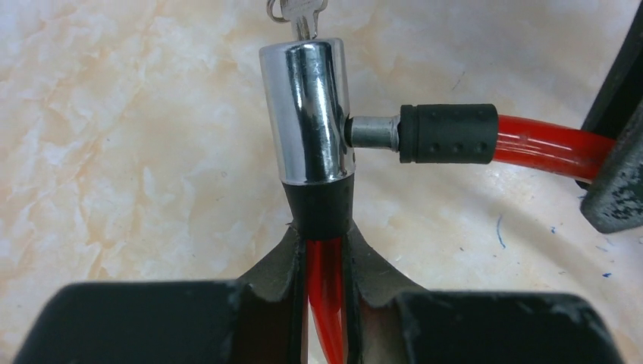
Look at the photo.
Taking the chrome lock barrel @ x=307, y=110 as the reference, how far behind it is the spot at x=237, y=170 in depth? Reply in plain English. The range offset of the spot at x=237, y=170 beyond the chrome lock barrel @ x=307, y=110 is 4.0 inches.
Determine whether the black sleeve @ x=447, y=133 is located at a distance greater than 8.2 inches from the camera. no
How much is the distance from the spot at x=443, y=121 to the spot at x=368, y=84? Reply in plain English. In the real scene, the spot at x=443, y=121 and the spot at x=368, y=84 are separated by 4.1 inches, point to point.
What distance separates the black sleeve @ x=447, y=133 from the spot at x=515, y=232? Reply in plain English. The black sleeve @ x=447, y=133 and the spot at x=515, y=232 are 4.7 inches apart.
